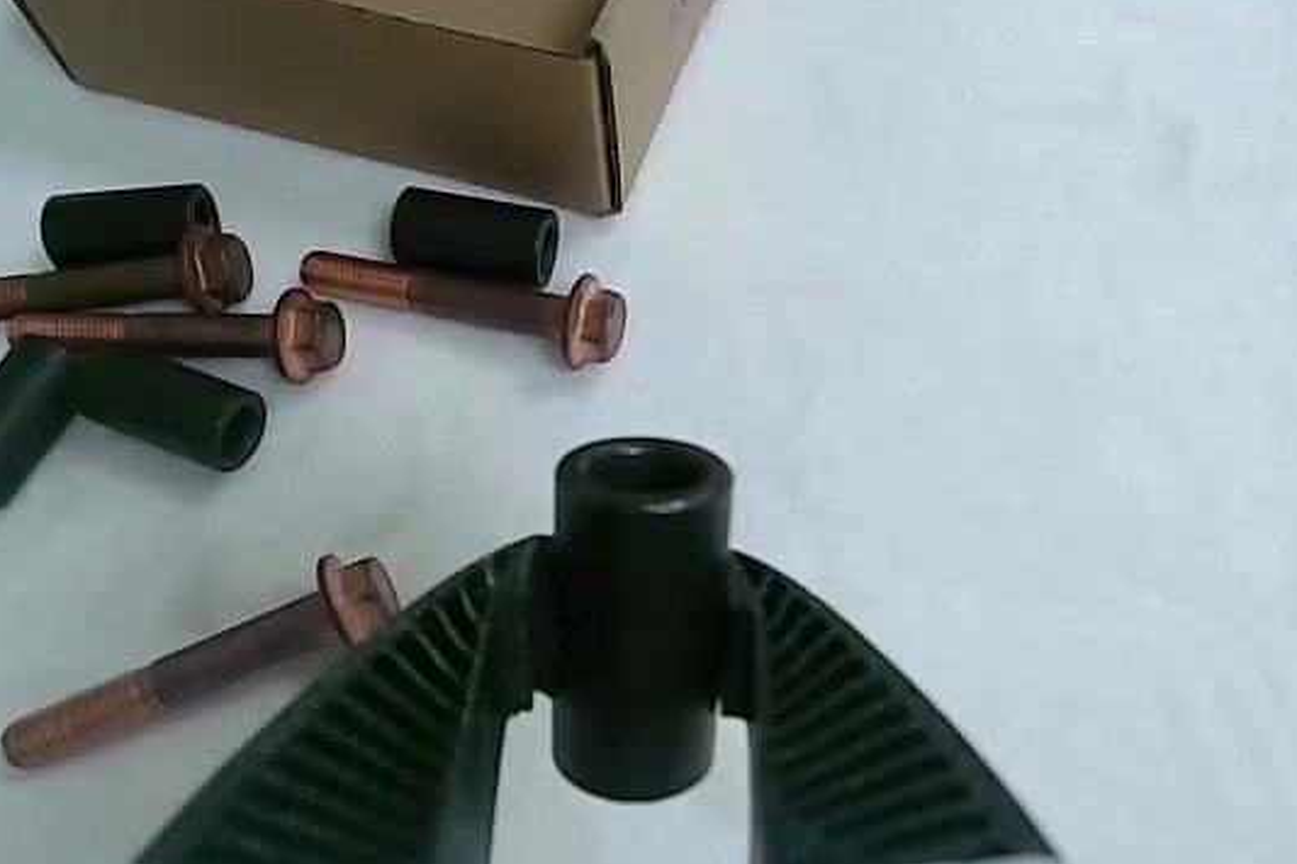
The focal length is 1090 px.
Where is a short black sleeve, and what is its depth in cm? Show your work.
Pixel: (643, 648)
Edge pixels: (638, 802), (647, 439)
Apparent span = √((647 − 638)² + (802 − 439)²) = 363 px
True span ≈ 4.6 cm
Distance from the camera = focal length × true span ÷ apparent span = 1090 × 4.6 ÷ 363 = 13.8 cm
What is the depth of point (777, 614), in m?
0.12
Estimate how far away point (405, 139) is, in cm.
25.6
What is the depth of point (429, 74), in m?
0.23
